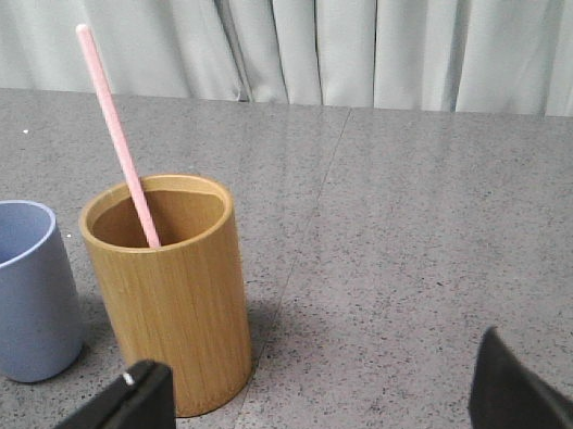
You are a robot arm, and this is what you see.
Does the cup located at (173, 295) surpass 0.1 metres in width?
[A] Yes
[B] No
B
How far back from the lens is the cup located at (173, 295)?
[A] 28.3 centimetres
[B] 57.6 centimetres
A
